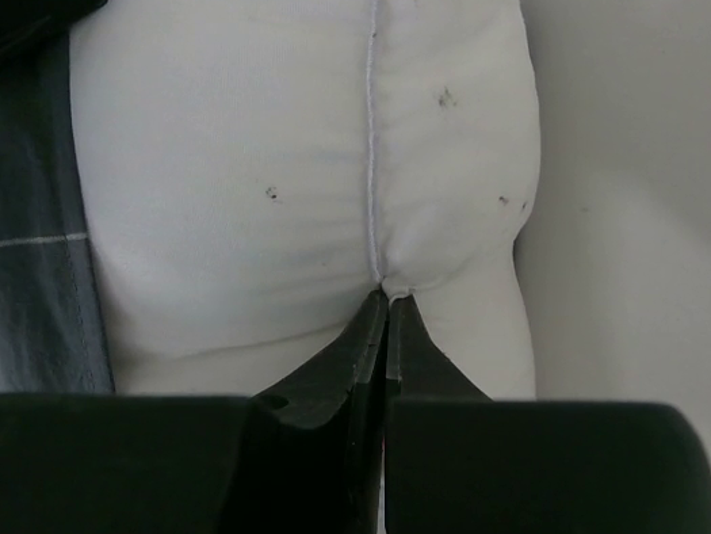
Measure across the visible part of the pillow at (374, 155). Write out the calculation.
Actual size ≈ 12.3 cm
Edges: (77, 155), (538, 155)
Size in pixels = 538 − 77 = 461 px
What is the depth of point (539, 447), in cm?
3.2
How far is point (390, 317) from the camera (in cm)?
12.2
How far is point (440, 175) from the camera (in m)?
0.139
